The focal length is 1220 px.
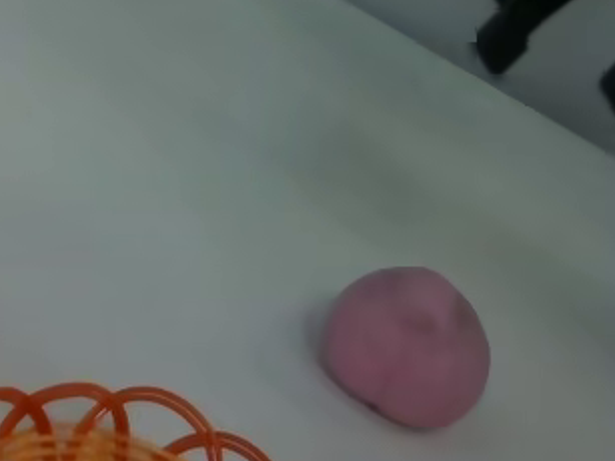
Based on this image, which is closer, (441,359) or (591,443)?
(441,359)

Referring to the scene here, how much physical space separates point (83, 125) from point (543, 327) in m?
0.23

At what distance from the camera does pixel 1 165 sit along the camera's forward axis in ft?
1.61

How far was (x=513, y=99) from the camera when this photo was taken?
2.736 ft

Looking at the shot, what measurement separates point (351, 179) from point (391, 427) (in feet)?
0.61

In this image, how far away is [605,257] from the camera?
676mm

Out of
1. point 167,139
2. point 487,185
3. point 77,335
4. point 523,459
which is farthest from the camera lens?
point 487,185

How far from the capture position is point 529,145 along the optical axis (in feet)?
2.53

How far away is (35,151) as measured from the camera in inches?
20.08

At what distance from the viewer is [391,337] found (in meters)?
0.45

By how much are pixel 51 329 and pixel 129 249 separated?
0.07 m

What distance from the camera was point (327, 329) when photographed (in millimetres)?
473

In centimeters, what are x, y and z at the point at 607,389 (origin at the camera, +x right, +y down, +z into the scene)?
(13.1, 6.9, 55.9)

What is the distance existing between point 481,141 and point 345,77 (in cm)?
9.0

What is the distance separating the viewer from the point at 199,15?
0.72m

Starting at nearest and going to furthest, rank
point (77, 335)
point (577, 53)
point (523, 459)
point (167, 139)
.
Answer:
point (77, 335) → point (523, 459) → point (167, 139) → point (577, 53)

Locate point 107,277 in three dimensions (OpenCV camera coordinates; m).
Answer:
(-0.076, 0.018, 0.459)

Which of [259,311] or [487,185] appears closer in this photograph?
[259,311]

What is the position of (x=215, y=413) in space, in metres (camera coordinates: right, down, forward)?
(-0.032, 0.063, 0.424)

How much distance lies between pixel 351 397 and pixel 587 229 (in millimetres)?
279

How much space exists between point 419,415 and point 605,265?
24.8 cm

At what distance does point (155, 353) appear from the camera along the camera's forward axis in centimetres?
43.5
